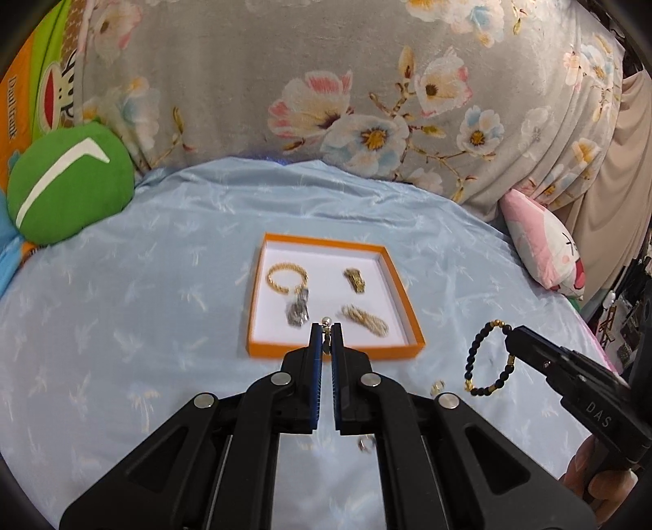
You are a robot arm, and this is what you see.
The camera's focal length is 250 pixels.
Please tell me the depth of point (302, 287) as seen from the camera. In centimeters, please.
35.3 centimeters from the camera.
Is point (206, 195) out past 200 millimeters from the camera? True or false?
True.
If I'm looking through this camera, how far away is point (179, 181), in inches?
The depth is 19.4 inches.
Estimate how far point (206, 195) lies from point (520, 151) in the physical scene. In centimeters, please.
I get 87.7 centimeters.
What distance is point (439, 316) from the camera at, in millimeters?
I'd estimate 356 millimeters.
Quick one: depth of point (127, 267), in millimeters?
I'd say 303 millimeters.
